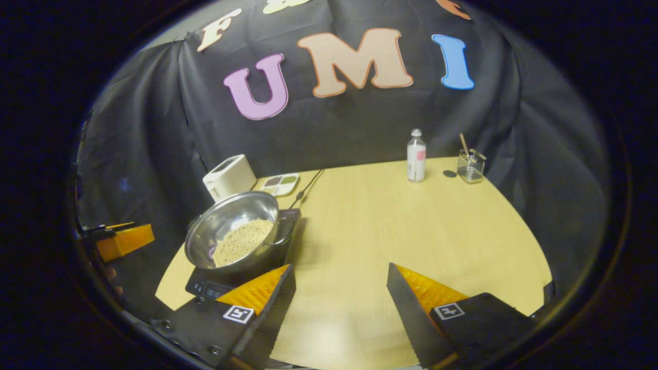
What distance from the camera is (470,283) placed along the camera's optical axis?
188 mm

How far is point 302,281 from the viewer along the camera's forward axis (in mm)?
281

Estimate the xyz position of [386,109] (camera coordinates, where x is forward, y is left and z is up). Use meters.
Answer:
(0.569, -0.203, 0.311)

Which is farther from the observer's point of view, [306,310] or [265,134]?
[265,134]

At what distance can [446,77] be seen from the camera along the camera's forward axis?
433 millimetres

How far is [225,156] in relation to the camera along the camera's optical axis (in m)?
0.76

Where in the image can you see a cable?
[300, 195]

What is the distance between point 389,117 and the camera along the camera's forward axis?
0.58 m

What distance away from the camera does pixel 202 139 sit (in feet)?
2.28

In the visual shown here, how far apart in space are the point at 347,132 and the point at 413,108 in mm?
271

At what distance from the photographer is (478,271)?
20.0cm

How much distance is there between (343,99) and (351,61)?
0.17 metres

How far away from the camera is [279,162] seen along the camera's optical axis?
75.7cm

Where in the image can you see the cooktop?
(216, 285)

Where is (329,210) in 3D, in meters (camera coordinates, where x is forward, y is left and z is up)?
(0.455, 0.000, -0.076)

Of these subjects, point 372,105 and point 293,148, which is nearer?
point 372,105

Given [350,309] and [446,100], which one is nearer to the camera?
[350,309]

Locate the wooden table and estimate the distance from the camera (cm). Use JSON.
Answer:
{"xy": [406, 229], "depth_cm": 34.3}

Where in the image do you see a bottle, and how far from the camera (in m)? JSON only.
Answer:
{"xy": [416, 155], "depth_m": 0.474}

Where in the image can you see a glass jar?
[471, 166]

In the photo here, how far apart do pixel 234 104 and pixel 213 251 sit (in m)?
0.63

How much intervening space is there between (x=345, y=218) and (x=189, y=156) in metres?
0.87
